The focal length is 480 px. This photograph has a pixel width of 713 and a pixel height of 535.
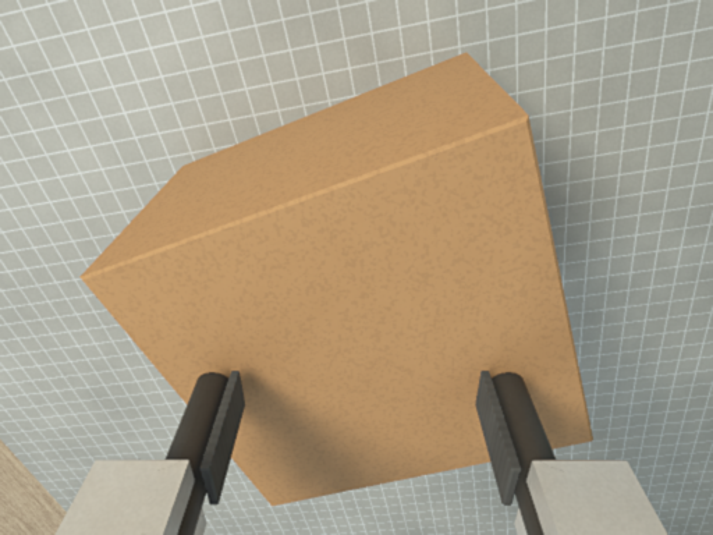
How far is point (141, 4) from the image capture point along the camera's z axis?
0.163 meters

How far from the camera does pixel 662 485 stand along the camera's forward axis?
299 mm

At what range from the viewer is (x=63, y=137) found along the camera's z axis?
190 mm

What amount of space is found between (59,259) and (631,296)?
0.266 meters

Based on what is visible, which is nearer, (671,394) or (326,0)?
(326,0)

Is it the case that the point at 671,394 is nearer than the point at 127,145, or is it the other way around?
the point at 127,145

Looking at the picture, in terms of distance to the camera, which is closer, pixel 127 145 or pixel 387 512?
pixel 127 145

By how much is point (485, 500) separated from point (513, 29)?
0.280m

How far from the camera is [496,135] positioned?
102 millimetres

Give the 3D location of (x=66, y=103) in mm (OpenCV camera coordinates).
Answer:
(-111, -62, 182)

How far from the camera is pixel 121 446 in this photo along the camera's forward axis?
0.968 ft

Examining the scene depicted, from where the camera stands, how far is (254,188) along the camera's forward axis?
131 mm

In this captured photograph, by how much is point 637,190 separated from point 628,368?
102mm

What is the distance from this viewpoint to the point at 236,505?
326mm

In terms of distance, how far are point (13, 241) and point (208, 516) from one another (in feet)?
0.739

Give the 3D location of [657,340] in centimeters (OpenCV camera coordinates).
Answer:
(14.9, 3.6, 23.6)

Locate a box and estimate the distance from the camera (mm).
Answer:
(358, 284), 124 mm

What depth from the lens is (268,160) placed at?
149mm
